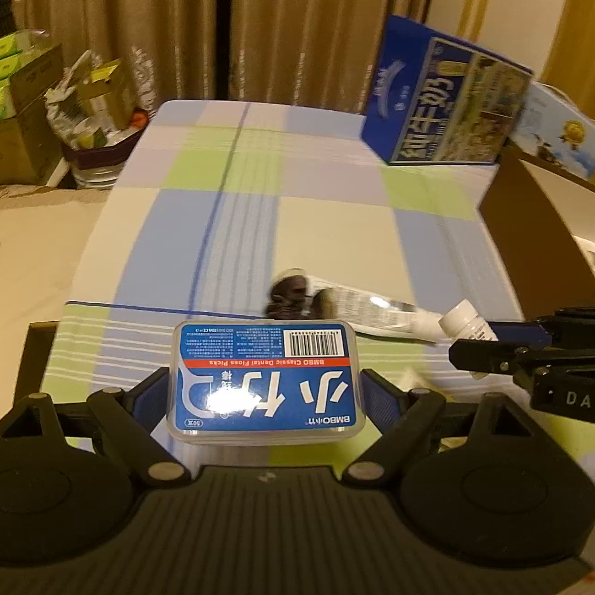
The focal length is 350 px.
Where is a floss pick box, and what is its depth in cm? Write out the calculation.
Position in the image: (266, 375)
Opposite edges: (170, 384), (359, 381)
Size in pixels = √((359 - 170)² + (384 - 381)²) = 189 px
True size ≈ 8.0 cm
Distance = focal length × true size / size in pixels = 350 × 8.0 / 189 = 14.8 cm
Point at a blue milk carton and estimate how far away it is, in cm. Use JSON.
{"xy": [444, 101], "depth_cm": 38.9}
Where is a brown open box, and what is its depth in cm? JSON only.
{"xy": [559, 229], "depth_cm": 26.4}
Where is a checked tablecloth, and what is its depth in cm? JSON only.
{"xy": [321, 229], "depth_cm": 37.4}
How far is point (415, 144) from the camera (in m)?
0.45
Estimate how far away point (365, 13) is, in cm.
95.6
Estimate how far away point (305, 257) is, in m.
0.35
